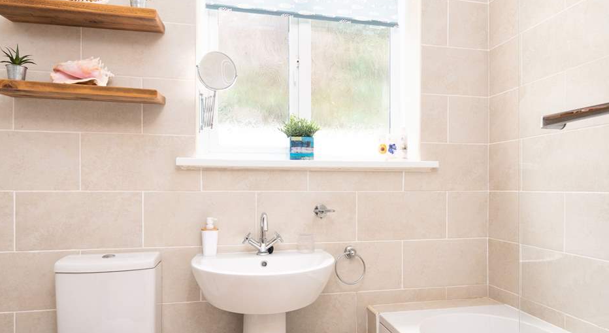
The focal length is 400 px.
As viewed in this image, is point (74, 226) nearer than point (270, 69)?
Yes

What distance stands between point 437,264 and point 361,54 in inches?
45.8

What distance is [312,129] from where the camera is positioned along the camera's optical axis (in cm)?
189

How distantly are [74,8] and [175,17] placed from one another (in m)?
0.38

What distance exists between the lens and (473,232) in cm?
203

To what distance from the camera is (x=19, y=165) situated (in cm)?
164

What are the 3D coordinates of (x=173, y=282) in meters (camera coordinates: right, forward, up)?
(-0.56, 1.74, -0.50)

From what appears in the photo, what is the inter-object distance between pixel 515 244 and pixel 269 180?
1187 mm

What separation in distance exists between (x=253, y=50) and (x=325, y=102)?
1.49ft

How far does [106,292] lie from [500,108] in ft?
6.32

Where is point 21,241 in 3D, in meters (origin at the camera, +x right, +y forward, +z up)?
(-1.13, 1.64, -0.30)

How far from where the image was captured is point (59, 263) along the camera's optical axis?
1.53 m

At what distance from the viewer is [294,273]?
4.78ft

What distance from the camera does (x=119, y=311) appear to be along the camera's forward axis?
154cm

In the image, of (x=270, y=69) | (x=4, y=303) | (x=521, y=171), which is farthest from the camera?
(x=270, y=69)

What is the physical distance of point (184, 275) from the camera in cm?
175

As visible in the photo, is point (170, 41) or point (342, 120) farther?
point (342, 120)

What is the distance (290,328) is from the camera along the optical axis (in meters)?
1.83

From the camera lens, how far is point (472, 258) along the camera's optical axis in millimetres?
2025

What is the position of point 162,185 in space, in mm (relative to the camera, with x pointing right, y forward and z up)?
(-608, 1737, -81)

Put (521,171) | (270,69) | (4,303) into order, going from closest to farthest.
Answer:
(521,171), (4,303), (270,69)

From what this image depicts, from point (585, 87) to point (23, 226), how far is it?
193 centimetres
